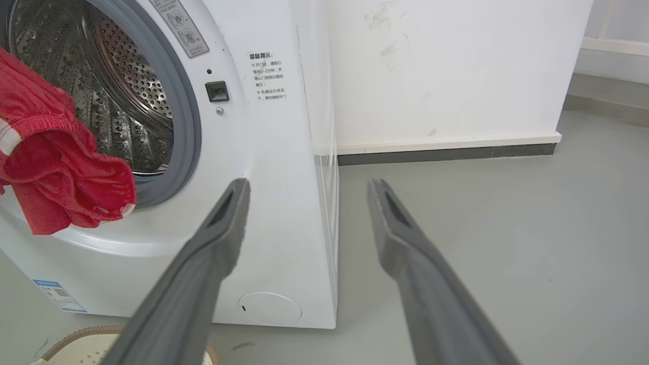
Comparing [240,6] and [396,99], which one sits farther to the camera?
[396,99]

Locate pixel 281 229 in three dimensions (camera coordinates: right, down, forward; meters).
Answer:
(-0.060, 0.065, 0.409)

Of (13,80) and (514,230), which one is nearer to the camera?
(13,80)

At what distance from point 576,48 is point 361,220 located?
710 mm

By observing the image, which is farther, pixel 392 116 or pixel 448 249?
pixel 392 116

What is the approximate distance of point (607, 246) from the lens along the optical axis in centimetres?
68.3

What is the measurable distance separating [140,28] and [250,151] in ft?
0.55

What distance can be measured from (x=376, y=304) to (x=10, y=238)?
0.69m

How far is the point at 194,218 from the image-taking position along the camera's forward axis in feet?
1.42

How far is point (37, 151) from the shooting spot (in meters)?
0.27

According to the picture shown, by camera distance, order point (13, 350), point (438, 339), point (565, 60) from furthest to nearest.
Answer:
point (565, 60)
point (13, 350)
point (438, 339)

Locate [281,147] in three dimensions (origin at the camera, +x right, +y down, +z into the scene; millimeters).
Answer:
(-49, -39, 332)

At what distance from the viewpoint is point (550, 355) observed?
520 mm

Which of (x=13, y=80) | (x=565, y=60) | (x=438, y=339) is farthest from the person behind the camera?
(x=565, y=60)

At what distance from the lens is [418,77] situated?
2.783ft

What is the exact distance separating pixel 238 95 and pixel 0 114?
0.690ft

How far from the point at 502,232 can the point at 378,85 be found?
0.50m

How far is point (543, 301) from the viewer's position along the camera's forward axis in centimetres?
60.0

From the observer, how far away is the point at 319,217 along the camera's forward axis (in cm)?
39.4

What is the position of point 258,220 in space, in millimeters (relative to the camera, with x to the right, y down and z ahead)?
(-90, 51, 401)

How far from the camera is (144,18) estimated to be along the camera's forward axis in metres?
0.28

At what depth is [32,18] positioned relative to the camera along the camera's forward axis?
36.9 centimetres

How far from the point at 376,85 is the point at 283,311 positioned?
2.144 feet
